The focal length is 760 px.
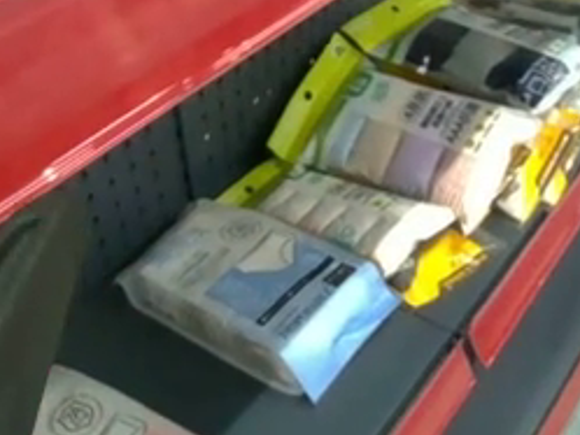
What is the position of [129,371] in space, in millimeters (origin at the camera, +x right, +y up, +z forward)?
(-129, -125, 623)

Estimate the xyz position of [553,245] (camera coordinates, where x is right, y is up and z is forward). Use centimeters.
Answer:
(25.7, -2.8, 73.6)

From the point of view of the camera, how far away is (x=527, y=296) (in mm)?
705

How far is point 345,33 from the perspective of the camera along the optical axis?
32.71 inches

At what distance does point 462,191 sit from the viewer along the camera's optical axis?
0.697 meters

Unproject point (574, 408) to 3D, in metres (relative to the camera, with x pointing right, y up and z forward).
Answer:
(0.400, -0.269, 1.048)

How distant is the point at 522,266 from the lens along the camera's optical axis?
0.699m

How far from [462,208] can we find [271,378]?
24.0cm

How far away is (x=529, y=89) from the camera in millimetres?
729

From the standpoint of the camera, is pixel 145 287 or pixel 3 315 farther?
pixel 145 287

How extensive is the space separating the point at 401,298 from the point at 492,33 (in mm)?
315

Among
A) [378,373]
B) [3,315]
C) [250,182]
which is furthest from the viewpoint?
[250,182]

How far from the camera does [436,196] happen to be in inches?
27.75

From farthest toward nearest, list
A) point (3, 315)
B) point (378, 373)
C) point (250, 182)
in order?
point (250, 182), point (378, 373), point (3, 315)

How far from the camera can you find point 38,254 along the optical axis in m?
0.112

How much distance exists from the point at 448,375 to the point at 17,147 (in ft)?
1.678

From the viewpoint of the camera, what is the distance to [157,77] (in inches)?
7.42

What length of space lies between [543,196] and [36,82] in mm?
650

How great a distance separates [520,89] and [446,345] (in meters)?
0.268

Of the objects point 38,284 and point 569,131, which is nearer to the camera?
point 38,284

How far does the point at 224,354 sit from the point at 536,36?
18.31 inches

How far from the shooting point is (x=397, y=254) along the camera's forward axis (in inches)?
25.68
